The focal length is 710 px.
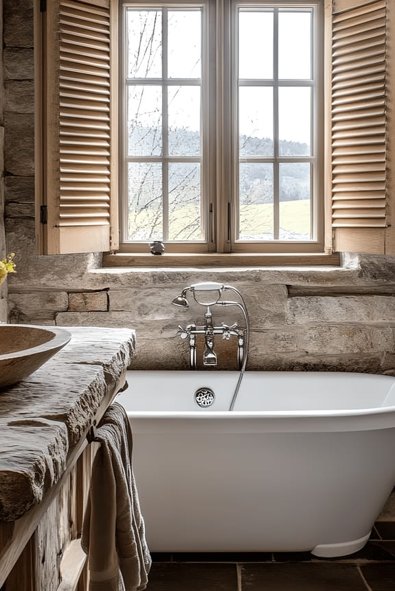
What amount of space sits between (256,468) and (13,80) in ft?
6.33

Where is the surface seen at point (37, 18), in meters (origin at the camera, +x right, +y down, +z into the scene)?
(-0.66, -1.15, 2.87)

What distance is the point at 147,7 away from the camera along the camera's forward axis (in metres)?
3.26

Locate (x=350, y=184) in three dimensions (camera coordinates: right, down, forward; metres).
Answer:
(0.67, -0.49, 3.06)

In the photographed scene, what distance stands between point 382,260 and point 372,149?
1.62 ft

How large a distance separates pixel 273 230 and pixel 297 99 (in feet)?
2.09

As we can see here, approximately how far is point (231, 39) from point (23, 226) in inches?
51.2

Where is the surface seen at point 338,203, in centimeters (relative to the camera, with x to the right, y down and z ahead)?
(63, -42, 315)

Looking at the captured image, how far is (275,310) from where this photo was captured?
3.13m

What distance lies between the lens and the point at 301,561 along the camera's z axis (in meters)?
2.72

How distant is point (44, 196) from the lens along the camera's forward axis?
2.91m

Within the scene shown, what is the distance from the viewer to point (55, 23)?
2.90 m

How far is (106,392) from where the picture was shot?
5.28ft

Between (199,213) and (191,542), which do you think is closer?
(191,542)

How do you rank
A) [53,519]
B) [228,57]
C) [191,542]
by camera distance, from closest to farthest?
[53,519] < [191,542] < [228,57]

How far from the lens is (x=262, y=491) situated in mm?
2531

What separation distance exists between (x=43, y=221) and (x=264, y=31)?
4.57 feet

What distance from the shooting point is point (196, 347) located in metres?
3.14

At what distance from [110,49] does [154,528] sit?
2035mm

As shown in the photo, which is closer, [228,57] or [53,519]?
[53,519]

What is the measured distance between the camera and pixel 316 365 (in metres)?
3.15

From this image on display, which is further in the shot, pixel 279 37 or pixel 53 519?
pixel 279 37

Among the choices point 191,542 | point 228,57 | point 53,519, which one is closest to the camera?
point 53,519
